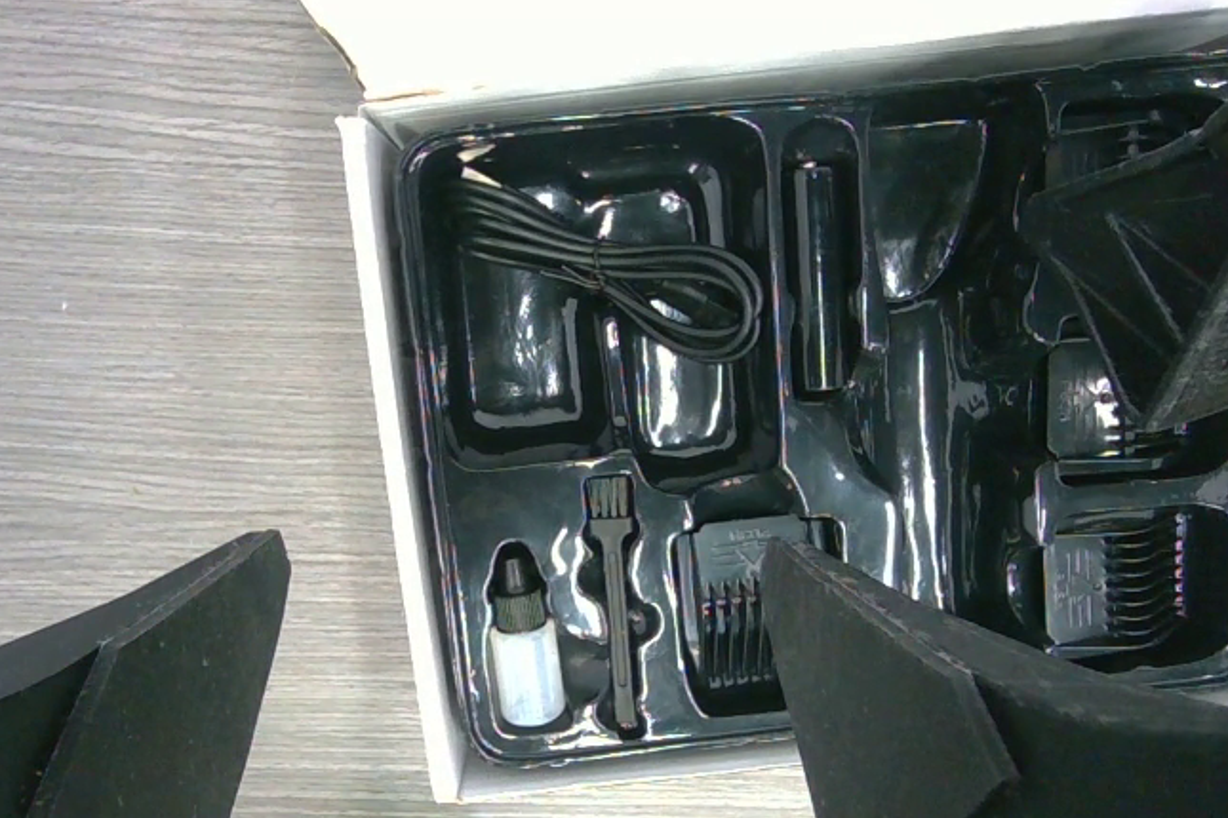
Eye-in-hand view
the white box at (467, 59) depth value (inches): 8.5
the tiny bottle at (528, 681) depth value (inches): 10.0
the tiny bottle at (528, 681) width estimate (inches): 0.8
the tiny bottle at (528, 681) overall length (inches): 2.1
